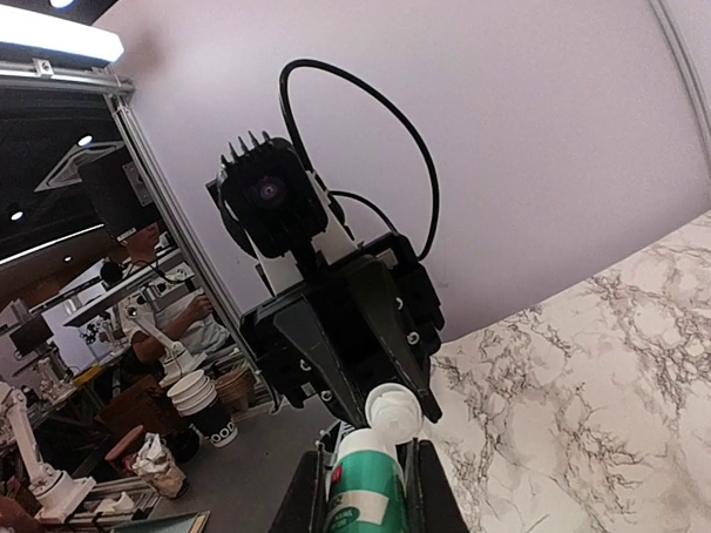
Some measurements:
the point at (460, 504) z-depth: 35.4 cm
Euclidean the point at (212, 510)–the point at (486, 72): 83.8 cm
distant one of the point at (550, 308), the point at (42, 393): the point at (42, 393)
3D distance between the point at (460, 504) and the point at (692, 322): 36.0 cm
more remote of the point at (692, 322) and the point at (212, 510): the point at (212, 510)
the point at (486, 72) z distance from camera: 60.9 cm
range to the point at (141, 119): 69.5 cm
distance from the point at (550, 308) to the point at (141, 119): 83.6 cm
